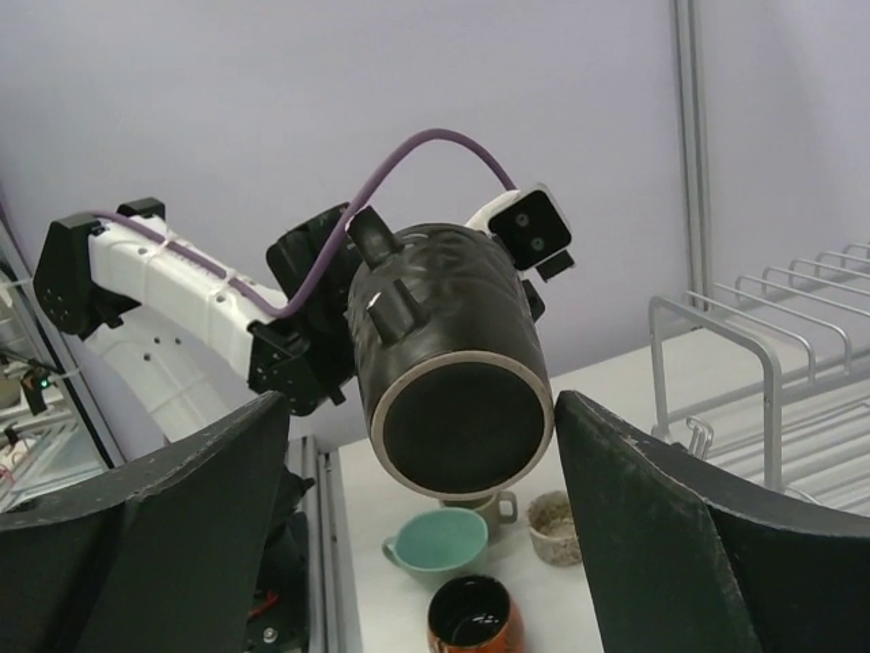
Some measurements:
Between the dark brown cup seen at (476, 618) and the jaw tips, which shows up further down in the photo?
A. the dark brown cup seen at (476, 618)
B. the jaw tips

A

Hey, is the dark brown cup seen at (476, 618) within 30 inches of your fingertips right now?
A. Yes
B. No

A

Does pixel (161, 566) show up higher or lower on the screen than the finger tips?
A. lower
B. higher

A

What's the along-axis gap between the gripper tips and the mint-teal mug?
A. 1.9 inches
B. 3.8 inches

B

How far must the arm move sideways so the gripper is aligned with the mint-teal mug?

Right 0.4 inches

